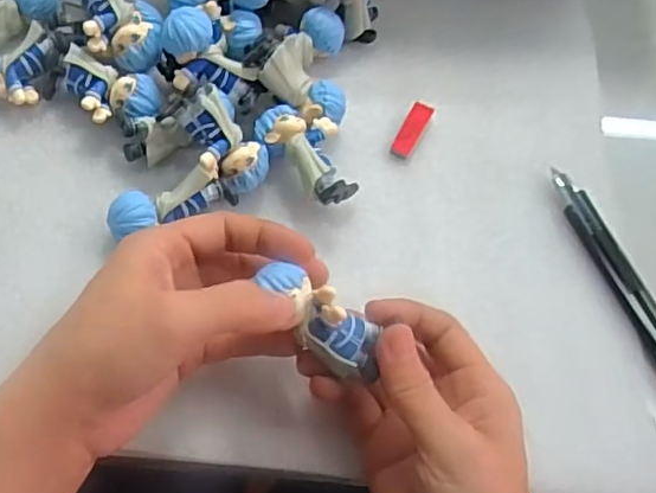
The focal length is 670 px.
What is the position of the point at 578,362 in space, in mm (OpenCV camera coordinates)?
(120, 56, 356)

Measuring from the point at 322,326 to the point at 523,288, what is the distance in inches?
5.56

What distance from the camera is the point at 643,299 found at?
376 millimetres

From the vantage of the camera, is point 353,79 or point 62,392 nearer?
point 62,392

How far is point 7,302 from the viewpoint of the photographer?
308 millimetres

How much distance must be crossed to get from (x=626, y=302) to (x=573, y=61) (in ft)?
0.517

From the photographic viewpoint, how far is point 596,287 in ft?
1.246

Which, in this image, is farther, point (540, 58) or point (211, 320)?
point (540, 58)

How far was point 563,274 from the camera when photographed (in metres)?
0.374

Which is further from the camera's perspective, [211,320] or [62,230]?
[62,230]

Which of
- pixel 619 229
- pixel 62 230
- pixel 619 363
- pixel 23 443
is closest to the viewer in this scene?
pixel 23 443

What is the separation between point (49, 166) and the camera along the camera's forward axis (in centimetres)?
34.4

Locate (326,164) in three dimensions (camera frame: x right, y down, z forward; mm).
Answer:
(-2, -42, 350)

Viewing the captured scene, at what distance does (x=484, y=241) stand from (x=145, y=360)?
21.9cm

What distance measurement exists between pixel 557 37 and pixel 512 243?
155 millimetres

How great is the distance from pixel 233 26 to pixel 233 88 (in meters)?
0.044

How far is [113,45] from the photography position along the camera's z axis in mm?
345

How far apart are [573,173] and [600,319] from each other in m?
0.087

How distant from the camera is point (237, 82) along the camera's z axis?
35.8 centimetres

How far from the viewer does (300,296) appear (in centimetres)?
27.1

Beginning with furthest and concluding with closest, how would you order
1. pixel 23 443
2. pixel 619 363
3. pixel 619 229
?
1. pixel 619 229
2. pixel 619 363
3. pixel 23 443

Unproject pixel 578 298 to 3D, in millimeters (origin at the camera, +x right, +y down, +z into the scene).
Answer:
(126, 26, 372)

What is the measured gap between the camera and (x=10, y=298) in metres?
0.309
